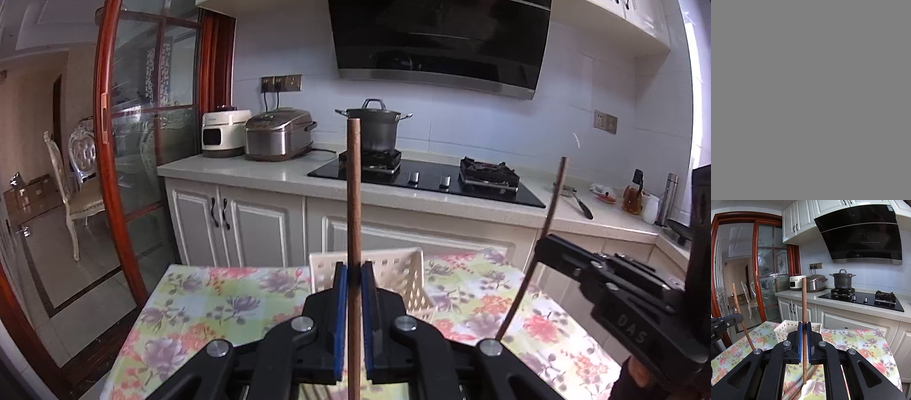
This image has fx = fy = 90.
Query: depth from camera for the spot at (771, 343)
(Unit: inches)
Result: 16.9 inches
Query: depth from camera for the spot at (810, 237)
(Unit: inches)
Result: 48.5 inches
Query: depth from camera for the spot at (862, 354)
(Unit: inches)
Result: 12.4 inches
